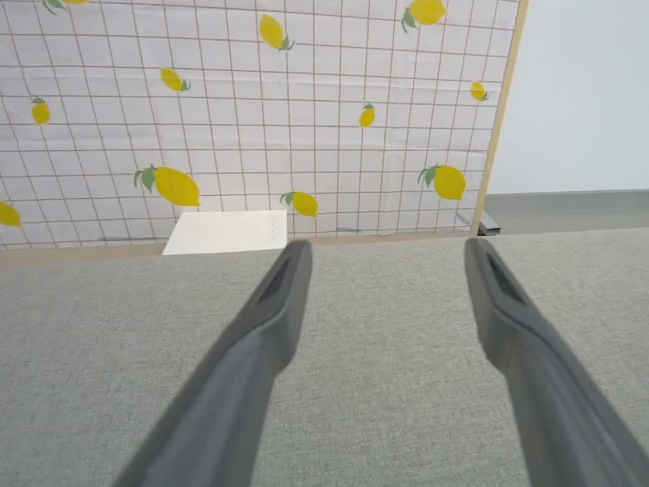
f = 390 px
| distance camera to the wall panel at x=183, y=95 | 750 mm. |
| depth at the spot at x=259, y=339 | 87 mm. |
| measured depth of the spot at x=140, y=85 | 734 mm. |
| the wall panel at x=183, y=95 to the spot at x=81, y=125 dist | 197 mm. |
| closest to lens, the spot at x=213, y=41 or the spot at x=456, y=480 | The spot at x=456, y=480. |
